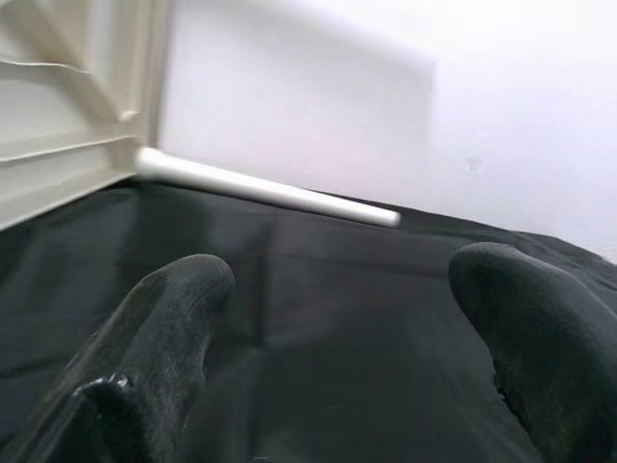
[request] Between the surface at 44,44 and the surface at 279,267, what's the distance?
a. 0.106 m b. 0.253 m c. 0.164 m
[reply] b
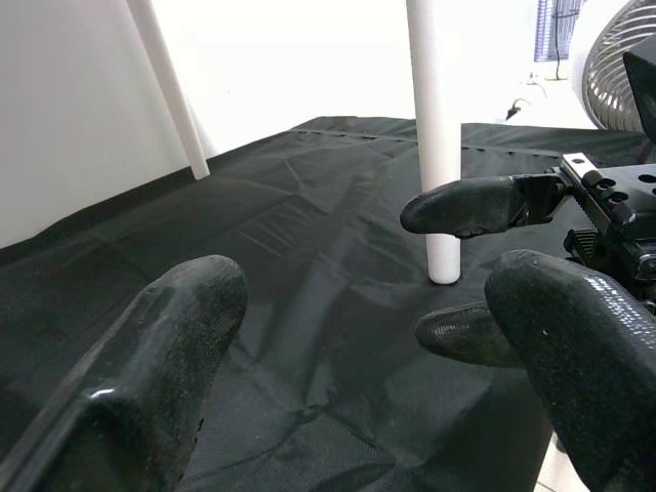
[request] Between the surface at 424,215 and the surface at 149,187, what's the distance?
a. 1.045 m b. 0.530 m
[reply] b
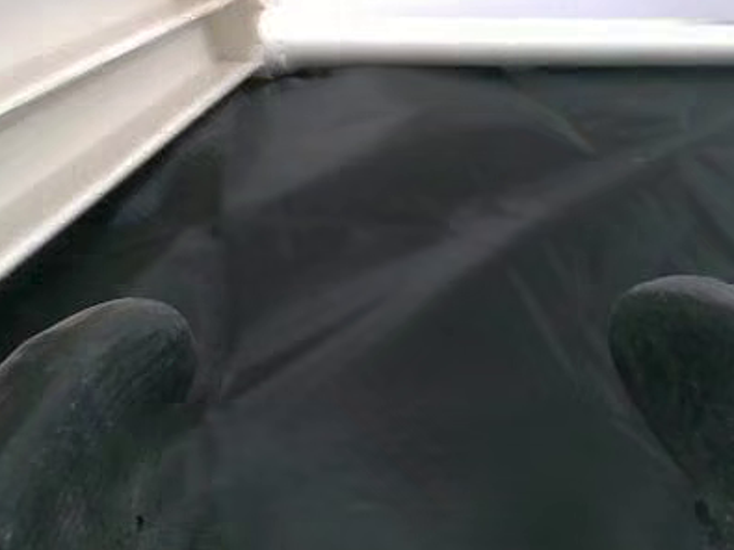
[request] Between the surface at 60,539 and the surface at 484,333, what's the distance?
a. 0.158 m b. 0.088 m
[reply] a
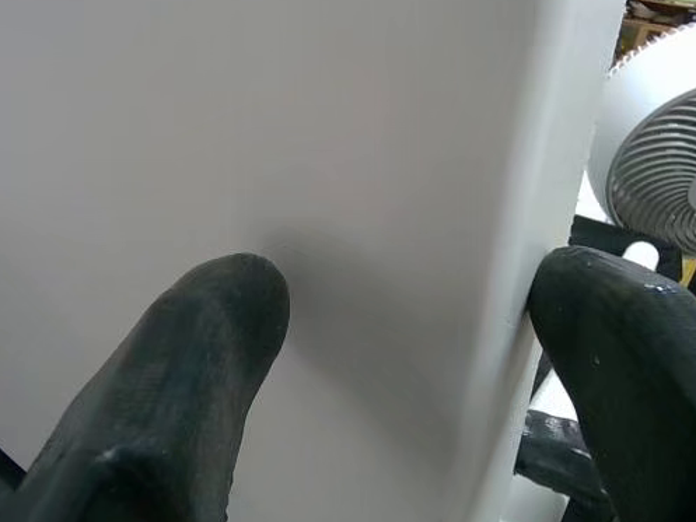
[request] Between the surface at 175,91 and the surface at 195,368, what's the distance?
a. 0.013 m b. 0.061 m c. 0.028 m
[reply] b
